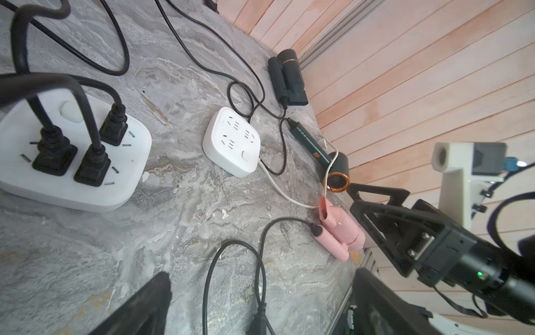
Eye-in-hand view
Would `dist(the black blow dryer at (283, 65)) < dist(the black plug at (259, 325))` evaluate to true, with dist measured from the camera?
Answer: no
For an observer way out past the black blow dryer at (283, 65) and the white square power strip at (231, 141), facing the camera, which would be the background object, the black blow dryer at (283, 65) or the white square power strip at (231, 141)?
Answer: the white square power strip
